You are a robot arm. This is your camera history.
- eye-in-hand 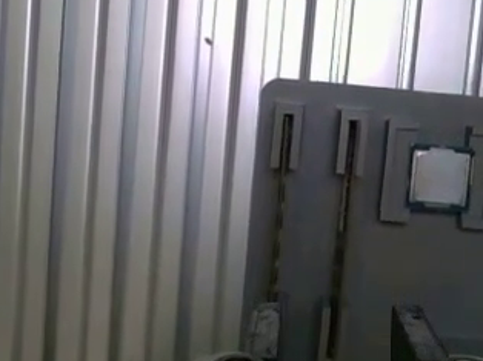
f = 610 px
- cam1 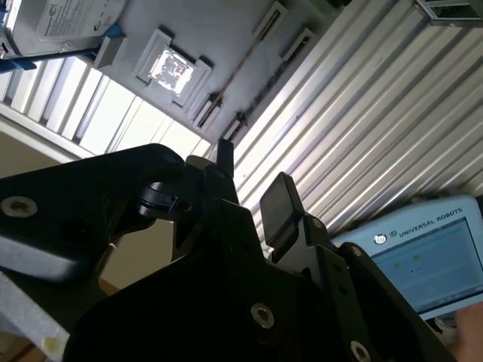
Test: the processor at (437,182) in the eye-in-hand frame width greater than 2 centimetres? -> yep
